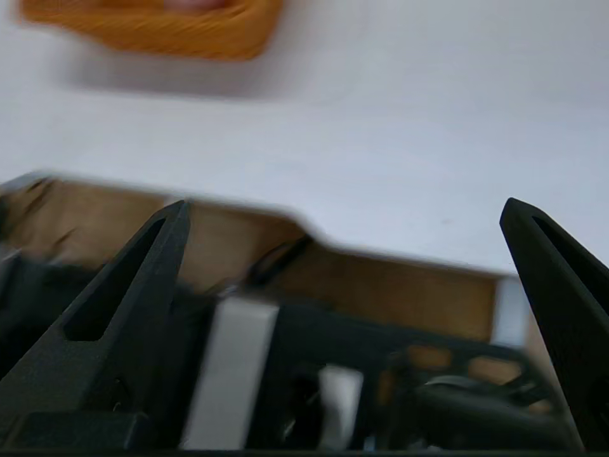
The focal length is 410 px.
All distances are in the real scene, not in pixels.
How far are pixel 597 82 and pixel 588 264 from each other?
0.342 m

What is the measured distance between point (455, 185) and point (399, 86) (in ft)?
0.381

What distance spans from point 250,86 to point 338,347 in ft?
0.927

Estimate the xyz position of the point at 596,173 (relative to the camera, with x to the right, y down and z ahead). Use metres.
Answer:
(0.232, -0.044, 0.322)

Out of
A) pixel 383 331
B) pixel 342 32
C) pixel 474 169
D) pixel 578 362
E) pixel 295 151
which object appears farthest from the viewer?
pixel 342 32

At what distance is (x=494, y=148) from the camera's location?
13.71 inches

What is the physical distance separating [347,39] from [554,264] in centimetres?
38.9

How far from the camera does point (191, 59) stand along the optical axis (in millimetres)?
468

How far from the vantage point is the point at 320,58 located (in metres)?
0.426

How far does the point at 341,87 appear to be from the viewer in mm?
406

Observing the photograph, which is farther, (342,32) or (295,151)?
(342,32)

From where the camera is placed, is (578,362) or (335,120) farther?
(335,120)

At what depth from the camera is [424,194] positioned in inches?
13.70

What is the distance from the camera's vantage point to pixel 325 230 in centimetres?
35.6

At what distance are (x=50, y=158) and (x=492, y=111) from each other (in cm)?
46.3

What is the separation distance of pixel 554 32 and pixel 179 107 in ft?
1.234

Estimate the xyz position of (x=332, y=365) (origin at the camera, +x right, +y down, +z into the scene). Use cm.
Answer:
(2.1, 10.4, 31.0)

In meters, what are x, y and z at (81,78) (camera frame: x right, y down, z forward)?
(-0.271, -0.182, 0.497)

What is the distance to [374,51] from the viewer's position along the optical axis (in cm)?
41.4

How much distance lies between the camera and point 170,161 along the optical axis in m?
0.421

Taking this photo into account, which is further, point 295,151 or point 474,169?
point 295,151

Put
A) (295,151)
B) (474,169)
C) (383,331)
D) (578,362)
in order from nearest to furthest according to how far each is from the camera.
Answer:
(578,362), (383,331), (474,169), (295,151)

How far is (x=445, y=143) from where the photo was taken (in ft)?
1.183
